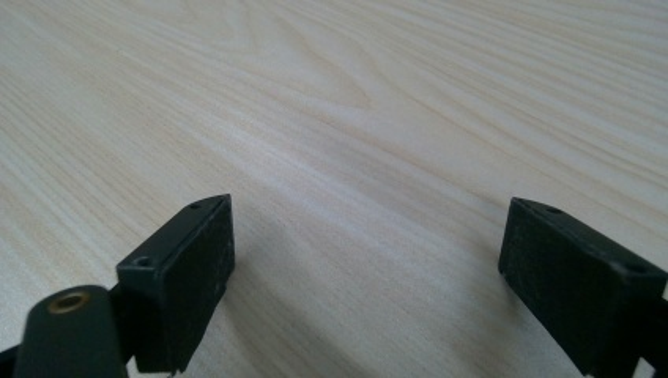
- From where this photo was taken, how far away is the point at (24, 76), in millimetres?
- 140 mm
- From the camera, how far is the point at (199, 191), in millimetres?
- 114 mm
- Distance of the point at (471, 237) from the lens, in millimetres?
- 107 mm
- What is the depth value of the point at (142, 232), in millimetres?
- 107 mm
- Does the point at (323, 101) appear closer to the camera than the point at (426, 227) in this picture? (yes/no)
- No
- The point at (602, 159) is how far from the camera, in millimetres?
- 120 mm
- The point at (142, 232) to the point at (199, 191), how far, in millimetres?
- 21 mm
